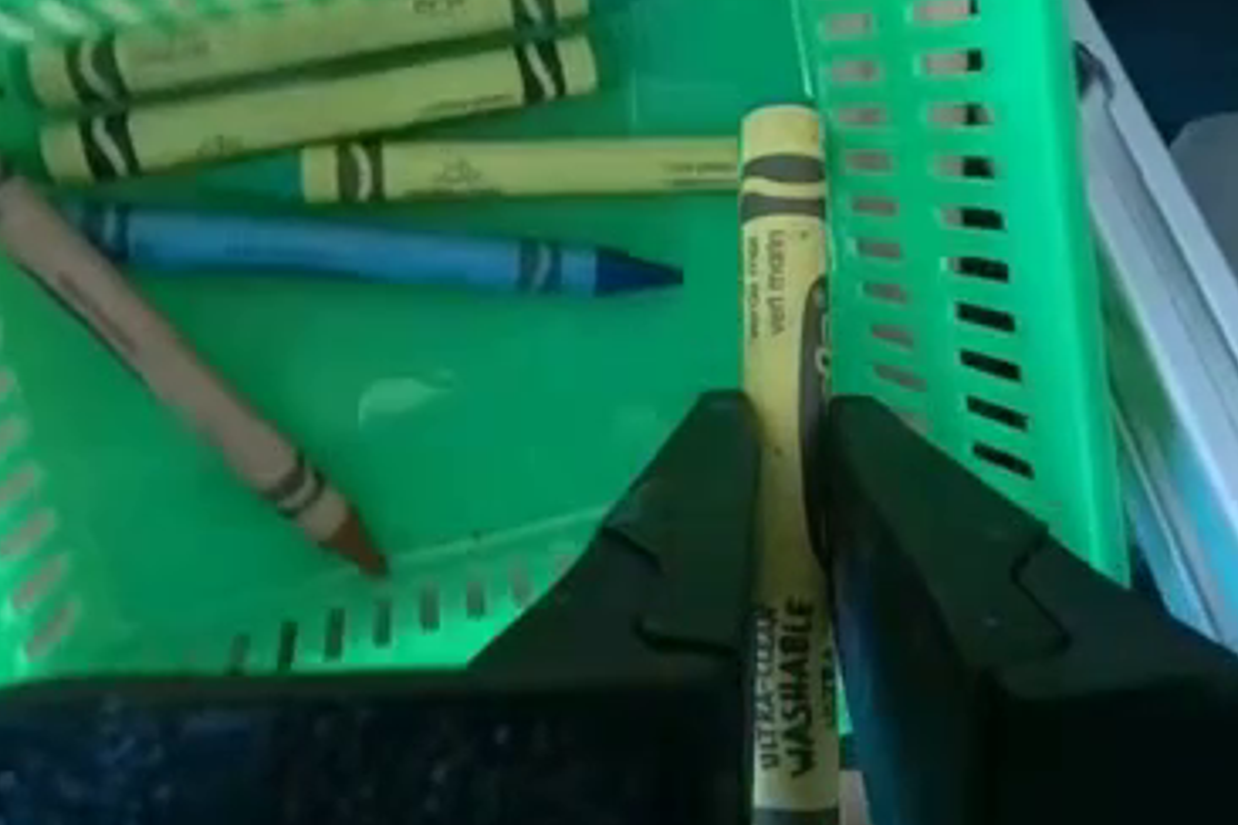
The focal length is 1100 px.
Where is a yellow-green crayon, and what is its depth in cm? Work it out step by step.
Position in the image: (235, 123)
Edge pixels: (42, 157), (595, 59)
Apparent span = √((595 - 42)² + (157 - 59)²) = 562 px
Real span ≈ 7.8 cm
Distance = focal length × real span / apparent span = 1100 × 7.8 / 562 = 15.3 cm
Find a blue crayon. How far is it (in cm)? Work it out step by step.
Position in the image: (177, 241)
Edge pixels: (84, 233), (677, 281)
Apparent span = √((677 - 84)² + (281 - 233)²) = 595 px
Real span ≈ 8.5 cm
Distance = focal length × real span / apparent span = 1100 × 8.5 / 595 = 15.7 cm
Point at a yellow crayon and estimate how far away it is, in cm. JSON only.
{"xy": [123, 69], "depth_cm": 14.9}
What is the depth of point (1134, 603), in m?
0.066
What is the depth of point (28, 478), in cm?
15.3
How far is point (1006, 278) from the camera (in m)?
0.144
